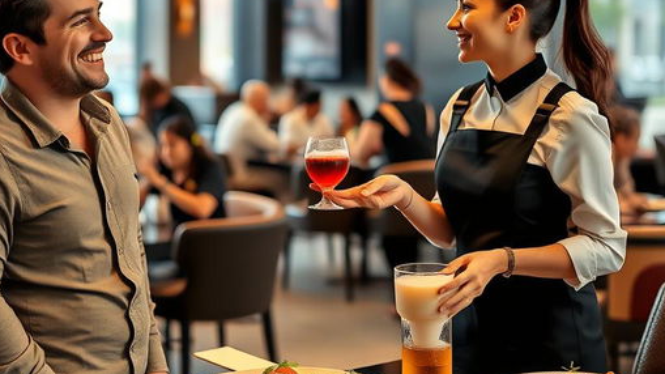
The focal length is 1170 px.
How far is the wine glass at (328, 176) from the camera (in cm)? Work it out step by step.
Endpoints: (327, 136), (327, 210)
Real size ≈ 13.9 cm
Size in the image = 210 − 136 = 74 px
Depth = focal length × real size / size in the image = 1170 × 13.9 / 74 = 219.8 cm
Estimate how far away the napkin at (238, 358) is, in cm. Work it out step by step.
Endpoints: (193, 354), (275, 364)
Real size ≈ 15.3 cm
Size in the image = √((275 − 193)² + (364 − 354)²) = 83 px
Depth = focal length × real size / size in the image = 1170 × 15.3 / 83 = 215.7 cm
